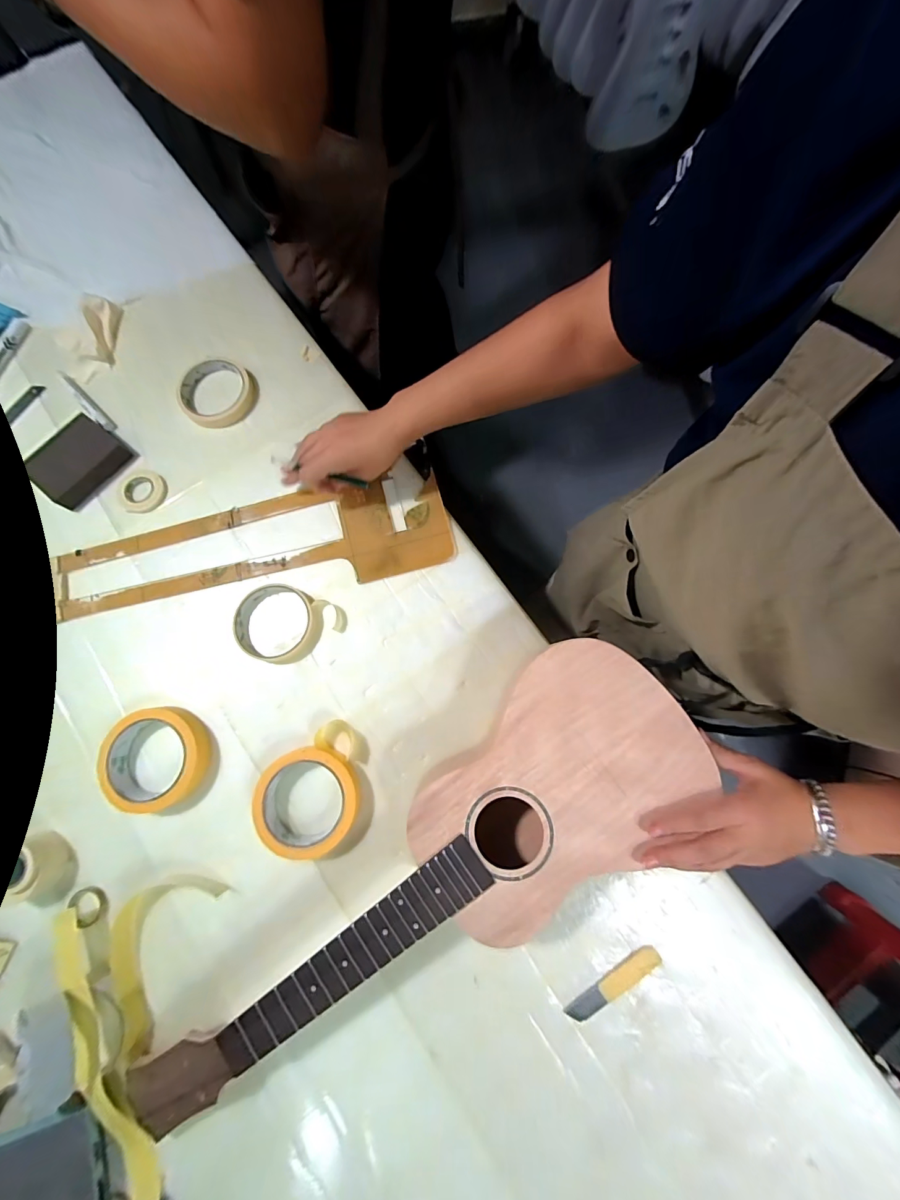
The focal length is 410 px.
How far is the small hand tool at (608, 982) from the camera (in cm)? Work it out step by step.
Edges: (571, 1019), (657, 950)
Physical size across the line of sight: about 10.3 cm
Size in the image = sqrt((657 - 571)^2 + (1019 - 950)^2) = 110 px
Depth = focal length * physical size / size in the image = 410 * 10.3 / 110 = 38.4 cm
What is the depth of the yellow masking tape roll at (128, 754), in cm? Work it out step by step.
Edges: (96, 761), (218, 760)
Physical size across the line of sight: about 12.1 cm
Size in the image = sqrt((218 - 96)^2 + (761 - 760)^2) = 122 px
Depth = focal length * physical size / size in the image = 410 * 12.1 / 122 = 40.7 cm
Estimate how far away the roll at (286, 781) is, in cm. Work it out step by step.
Edges: (328, 723), (328, 858)
Physical size across the line of sight: about 13.3 cm
Size in the image = 858 - 723 = 135 px
Depth = focal length * physical size / size in the image = 410 * 13.3 / 135 = 40.4 cm
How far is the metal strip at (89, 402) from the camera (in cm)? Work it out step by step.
Edges: (60, 374), (115, 432)
Physical size across the line of sight: about 9.9 cm
Size in the image = sqrt((115 - 60)^2 + (432 - 374)^2) = 80 px
Depth = focal length * physical size / size in the image = 410 * 9.9 / 80 = 50.7 cm
